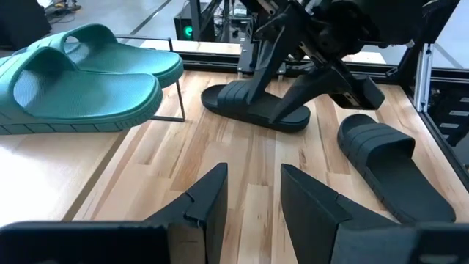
[request] In which direction and by how much should the end effector translate sideways to align with the teal slide near (98, 54)? Answer in a sentence.
[reply] Laterally, the teal slide near (98, 54) lies away from the gripper tips by 22.7 cm left.
[request] Is the gripper going to be short of the teal slide near (98, 54) even after moving 61 cm in the direction it points?
[reply] No
[request] Find the gripper-frame vertical offset from the pointing axis to the teal slide near (98, 54). Answer in a sentence.
[reply] In the gripper's frame, the teal slide near (98, 54) sits relative to its pointing line, up or down, at 4.7 cm up.
